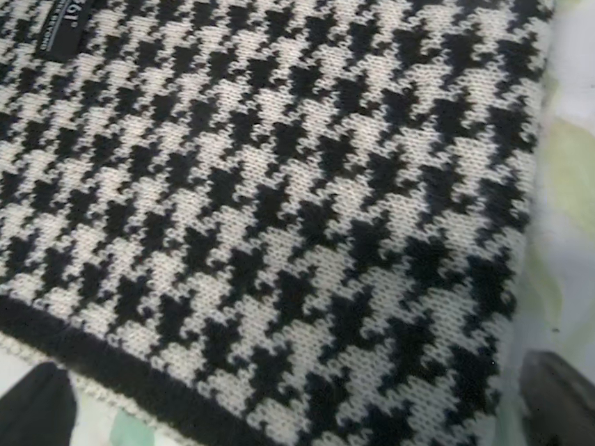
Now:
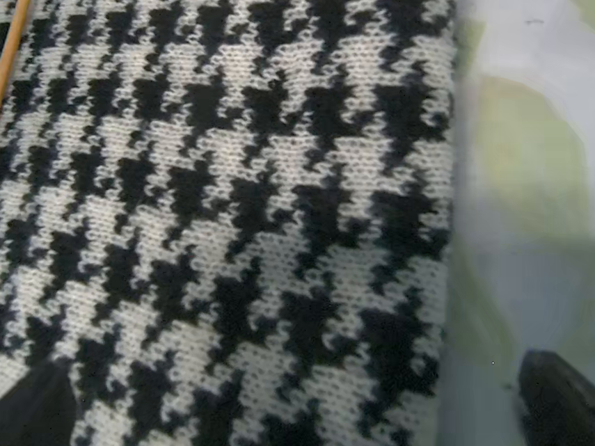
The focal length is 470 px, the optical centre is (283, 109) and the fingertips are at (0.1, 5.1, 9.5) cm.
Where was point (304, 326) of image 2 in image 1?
[423, 261]
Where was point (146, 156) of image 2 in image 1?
[299, 124]
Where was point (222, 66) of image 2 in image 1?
[366, 69]
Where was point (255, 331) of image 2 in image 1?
[384, 261]
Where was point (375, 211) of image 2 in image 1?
[481, 192]
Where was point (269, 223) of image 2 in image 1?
[398, 188]
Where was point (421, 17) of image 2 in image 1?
[527, 65]
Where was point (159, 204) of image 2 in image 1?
[308, 161]
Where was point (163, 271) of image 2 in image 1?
[310, 208]
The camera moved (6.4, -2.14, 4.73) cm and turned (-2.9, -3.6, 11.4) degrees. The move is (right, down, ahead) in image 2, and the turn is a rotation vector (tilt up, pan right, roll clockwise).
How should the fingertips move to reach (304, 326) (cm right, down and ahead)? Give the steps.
Same point in image 1: (423, 261)
Lens distortion: small
Without the rotation = (423, 261) rotated by (2.9, 3.6, -11.4) degrees = (479, 205)
Shift in x = 479 - 304 = 175 px
Pixels from centre = 479 - 283 = 196 px
Depth = (focal length × move right - pixels from centre × move ahead) / shift = (470 × 6.4 - 196 × 4.73) / 175 = (3008 - 927.08) / 175 = 2080.92 / 175 = 11.9 cm
Right of the camera ≈ 0.5 cm
Down from the camera ≈ 5.1 cm
Offset = (right, down, depth) - fingertips = (0.5, 5.1, 11.9) - (0.1, 5.1, 9.5) = (0.4, 0.0, 2.4) cm
Is that point where the fingertips would close? no
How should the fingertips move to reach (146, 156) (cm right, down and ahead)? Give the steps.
Same point in image 1: (299, 124)
Lens distortion: small
Without the rotation = (299, 124) rotated by (2.9, 3.6, -11.4) degrees = (329, 94)
Shift in x = 329 - 146 = 183 px
Pixels from centre = 329 - 283 = 46 px
Depth = (focal length × move right - pixels from centre × move ahead) / shift = (470 × 6.4 - 46 × 4.73) / 183 = (3008 - 217.58) / 183 = 2790.42 / 183 = 15.2 cm
Right of the camera = (x - centre x) × depth / focal length = (146 - 283) × 15.2 / 470 = -4.4 cm
Down from the camera = (y - centre y) × depth / focal length = (156 - 109) × 15.2 / 470 = 1.5 cm
Offset = (right, down, depth) - fingertips = (-4.4, 1.5, 15.2) - (0.1, 5.1, 9.5) = (-4.5, -3.6, 5.7) cm
Is that point where the fingertips would close? no
